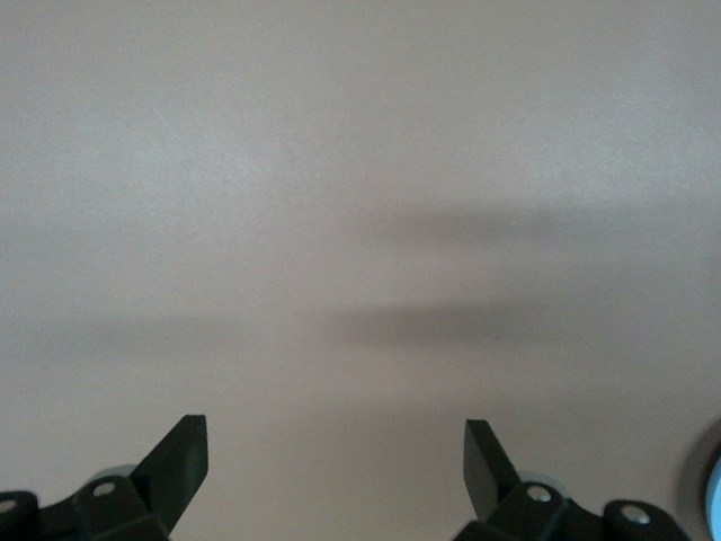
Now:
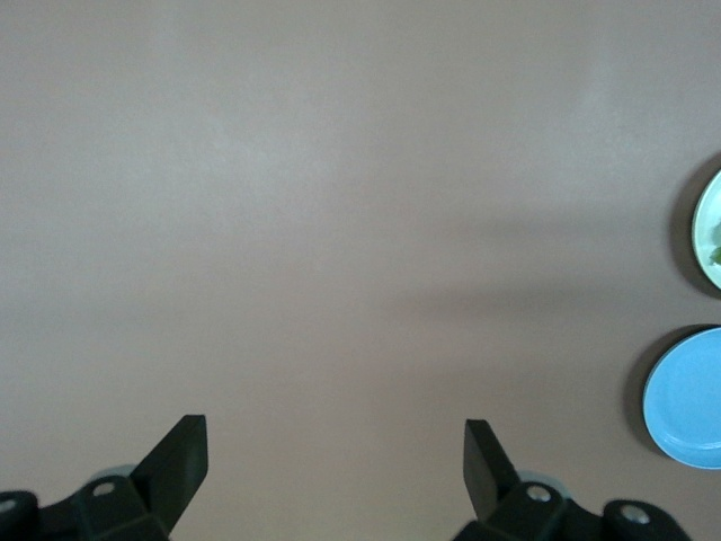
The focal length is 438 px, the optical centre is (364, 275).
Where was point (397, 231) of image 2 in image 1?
[365, 265]
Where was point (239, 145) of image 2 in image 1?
[121, 131]
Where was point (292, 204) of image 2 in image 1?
[206, 222]
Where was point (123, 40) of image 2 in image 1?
out of view
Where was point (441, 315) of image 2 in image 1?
[428, 385]
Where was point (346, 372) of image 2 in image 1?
[290, 467]
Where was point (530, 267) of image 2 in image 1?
[555, 317]
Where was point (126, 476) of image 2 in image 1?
on the gripper
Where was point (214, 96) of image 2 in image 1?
[78, 50]
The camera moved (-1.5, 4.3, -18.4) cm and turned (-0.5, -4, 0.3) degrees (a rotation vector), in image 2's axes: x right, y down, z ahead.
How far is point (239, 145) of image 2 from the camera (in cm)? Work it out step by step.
Match in image 1: (121, 131)
Lens distortion: small
Corrected for the turn = (121, 131) rotated by (0.5, 4, -0.3) degrees = (158, 133)
Parallax in x = 158 − 239 = -81 px
Pixels from centre = 158 − 364 = -206 px
Depth = (focal length × move right − pixels from centre × move ahead) ÷ parallax = (438 × (-1.5) − (-206) × (-18.4)) ÷ (-81) = (-657 − 3790.4) ÷ (-81) = -4447.4 ÷ (-81) = 54.9 cm
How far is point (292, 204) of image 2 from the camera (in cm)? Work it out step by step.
Match in image 1: (206, 222)
Lens distortion: small
Corrected for the turn = (206, 222) rotated by (0.5, 4, -0.3) degrees = (239, 220)
Parallax in x = 239 − 292 = -53 px
Pixels from centre = 239 − 364 = -125 px
Depth = (focal length × move right − pixels from centre × move ahead) ÷ parallax = (438 × (-1.5) − (-125) × (-18.4)) ÷ (-53) = (-657 − 2300) ÷ (-53) = -2957 ÷ (-53) = 55.8 cm
